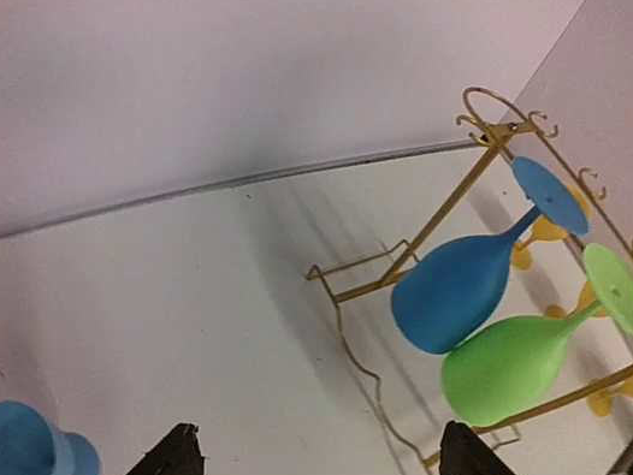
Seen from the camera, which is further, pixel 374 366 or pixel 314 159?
pixel 314 159

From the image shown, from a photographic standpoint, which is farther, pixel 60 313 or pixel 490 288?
pixel 60 313

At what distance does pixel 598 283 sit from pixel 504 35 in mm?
603

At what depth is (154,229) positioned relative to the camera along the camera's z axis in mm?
548

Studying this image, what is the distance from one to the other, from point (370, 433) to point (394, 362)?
10.5cm

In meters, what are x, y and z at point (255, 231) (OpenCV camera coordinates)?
(-0.088, -0.009, 0.591)

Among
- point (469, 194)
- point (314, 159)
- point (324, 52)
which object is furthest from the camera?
point (469, 194)

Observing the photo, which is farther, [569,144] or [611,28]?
[569,144]

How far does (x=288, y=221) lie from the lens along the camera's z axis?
617 mm

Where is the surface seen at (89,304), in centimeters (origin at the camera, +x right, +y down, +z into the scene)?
(-28.8, 8.5, 46.2)

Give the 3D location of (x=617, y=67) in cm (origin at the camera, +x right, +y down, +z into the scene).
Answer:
(59.1, -33.4, 60.5)

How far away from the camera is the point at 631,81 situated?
23.22 inches

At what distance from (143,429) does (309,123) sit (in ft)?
1.603

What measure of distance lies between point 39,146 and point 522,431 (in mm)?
764

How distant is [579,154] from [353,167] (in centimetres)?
50.0

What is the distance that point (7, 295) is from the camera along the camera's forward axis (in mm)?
430

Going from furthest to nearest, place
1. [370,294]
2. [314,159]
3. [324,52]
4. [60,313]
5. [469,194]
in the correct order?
[469,194]
[314,159]
[370,294]
[324,52]
[60,313]

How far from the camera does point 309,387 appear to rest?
18.99 inches

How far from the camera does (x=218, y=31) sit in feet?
1.356

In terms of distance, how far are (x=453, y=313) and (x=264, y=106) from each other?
1.260ft

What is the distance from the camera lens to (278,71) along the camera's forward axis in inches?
19.91

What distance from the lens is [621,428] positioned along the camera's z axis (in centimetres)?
55.0

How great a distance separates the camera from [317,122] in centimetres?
62.5
